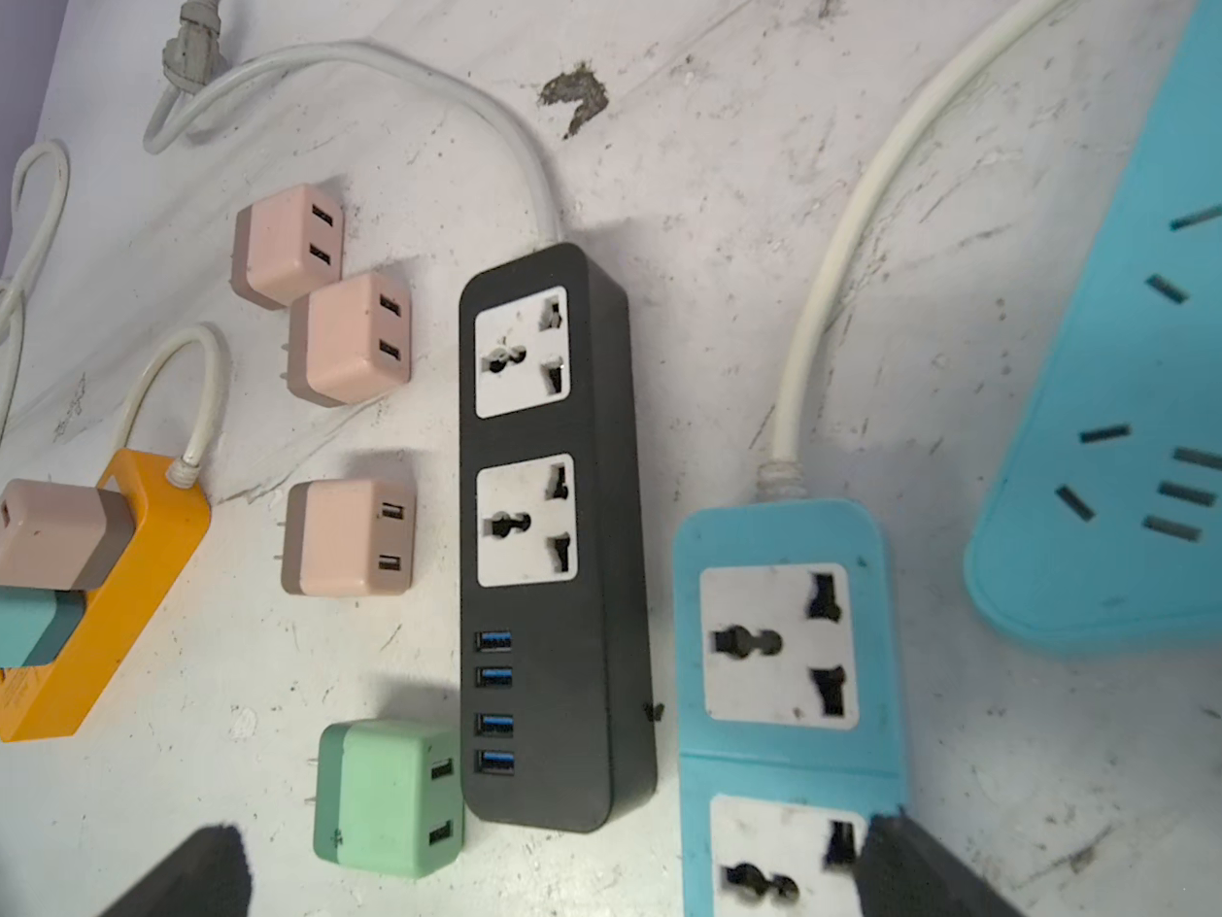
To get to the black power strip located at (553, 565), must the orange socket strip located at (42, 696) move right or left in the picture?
Right
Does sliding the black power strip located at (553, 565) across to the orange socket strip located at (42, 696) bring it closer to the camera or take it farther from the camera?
Farther
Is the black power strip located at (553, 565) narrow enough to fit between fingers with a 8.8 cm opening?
Yes
